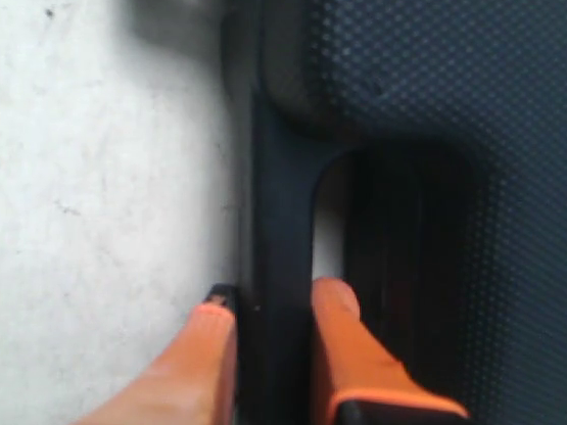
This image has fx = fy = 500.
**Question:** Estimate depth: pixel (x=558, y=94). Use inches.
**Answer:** 3.9 in

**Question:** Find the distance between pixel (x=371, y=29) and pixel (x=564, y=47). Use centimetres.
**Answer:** 4.1 cm

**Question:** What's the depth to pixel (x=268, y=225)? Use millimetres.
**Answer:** 98 mm

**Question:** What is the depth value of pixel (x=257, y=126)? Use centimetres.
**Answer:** 9.6 cm

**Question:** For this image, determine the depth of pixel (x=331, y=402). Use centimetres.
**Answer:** 7.2 cm

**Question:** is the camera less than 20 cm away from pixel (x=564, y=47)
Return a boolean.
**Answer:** true

